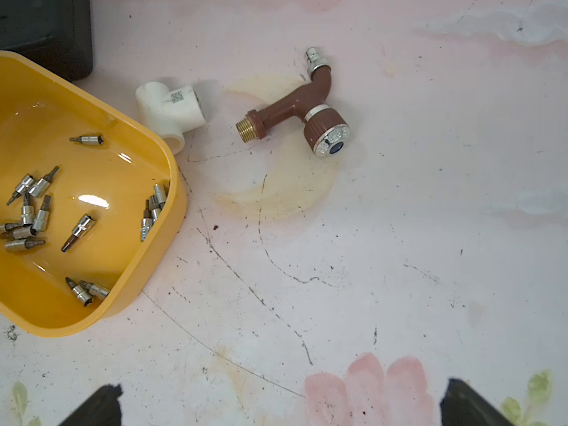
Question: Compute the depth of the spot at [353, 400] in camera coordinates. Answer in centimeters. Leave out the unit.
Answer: 28.2

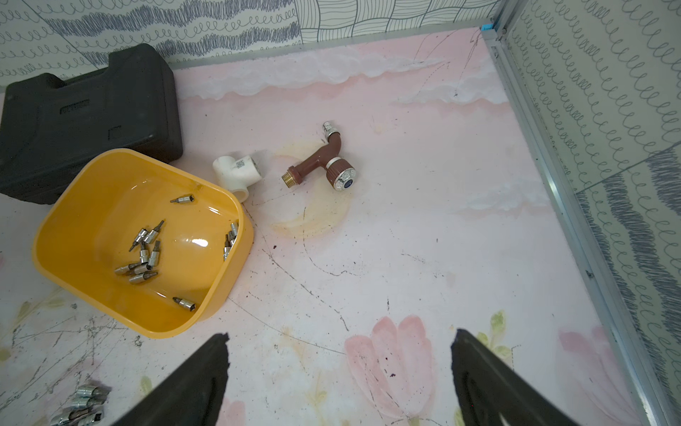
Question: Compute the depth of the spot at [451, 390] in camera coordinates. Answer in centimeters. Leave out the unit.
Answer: 27.0

